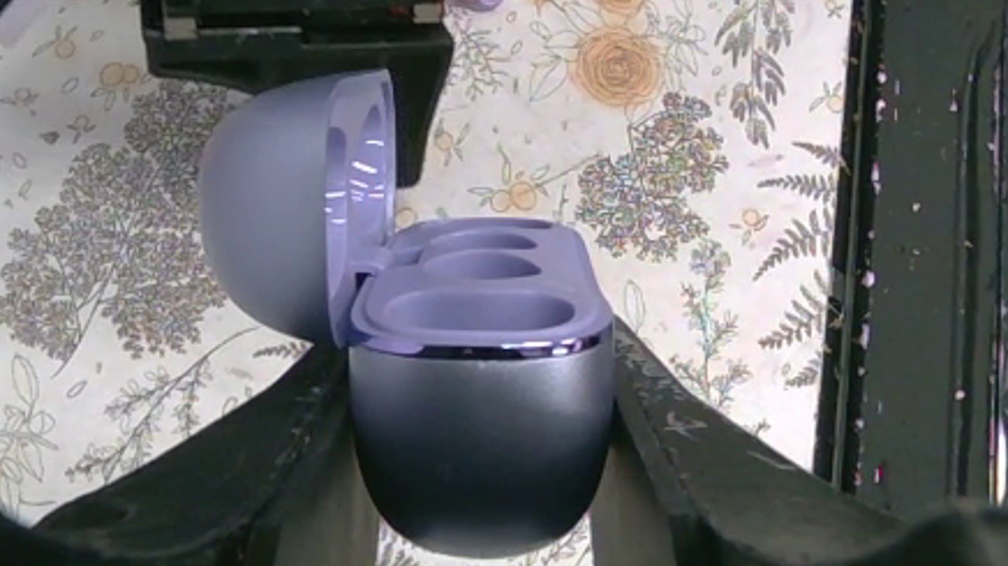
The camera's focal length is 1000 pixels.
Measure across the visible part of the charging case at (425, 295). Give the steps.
Actual span ≈ 5.9 cm
Endpoints: (281, 89), (579, 517)
Span in the image = √((579 - 281)² + (517 - 89)²) = 522 px
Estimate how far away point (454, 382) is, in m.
0.091
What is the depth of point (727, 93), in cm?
46.0
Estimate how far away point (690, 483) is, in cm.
8.3
